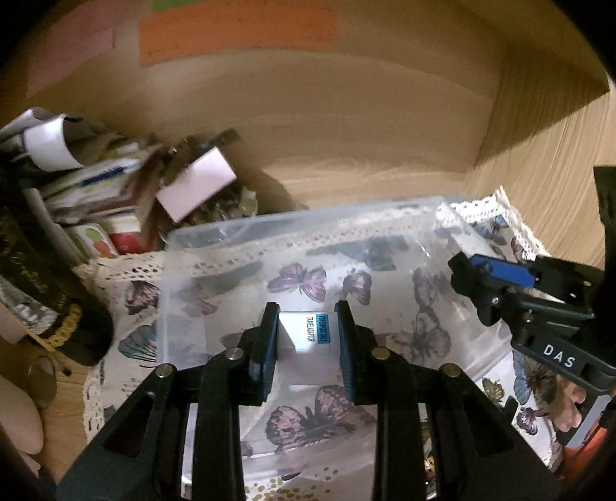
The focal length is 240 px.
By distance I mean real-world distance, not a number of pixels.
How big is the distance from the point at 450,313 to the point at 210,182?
0.859 feet

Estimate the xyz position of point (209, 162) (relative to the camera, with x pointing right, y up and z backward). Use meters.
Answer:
(-0.084, 0.074, -0.181)

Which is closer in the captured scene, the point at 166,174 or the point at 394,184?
the point at 166,174

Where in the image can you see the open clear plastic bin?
(231, 227)

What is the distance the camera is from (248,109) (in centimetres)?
21.6

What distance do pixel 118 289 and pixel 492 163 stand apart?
57.3 cm

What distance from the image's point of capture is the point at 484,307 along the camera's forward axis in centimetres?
11.4

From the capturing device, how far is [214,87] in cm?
18.6

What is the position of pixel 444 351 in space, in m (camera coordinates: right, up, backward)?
(0.124, -0.093, -0.175)

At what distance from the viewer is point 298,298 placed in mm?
209

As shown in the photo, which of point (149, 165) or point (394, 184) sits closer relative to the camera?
point (149, 165)

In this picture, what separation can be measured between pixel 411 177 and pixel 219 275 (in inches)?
12.58

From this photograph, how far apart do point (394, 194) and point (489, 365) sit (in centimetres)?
28.9

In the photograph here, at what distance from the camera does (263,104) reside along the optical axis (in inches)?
8.56

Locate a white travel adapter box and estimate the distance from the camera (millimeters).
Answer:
(306, 341), 99 millimeters

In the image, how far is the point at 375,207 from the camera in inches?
8.56

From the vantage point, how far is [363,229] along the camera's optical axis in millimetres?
274

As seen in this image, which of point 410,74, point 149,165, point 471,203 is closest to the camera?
point 149,165

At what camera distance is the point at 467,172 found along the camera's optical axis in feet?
1.21
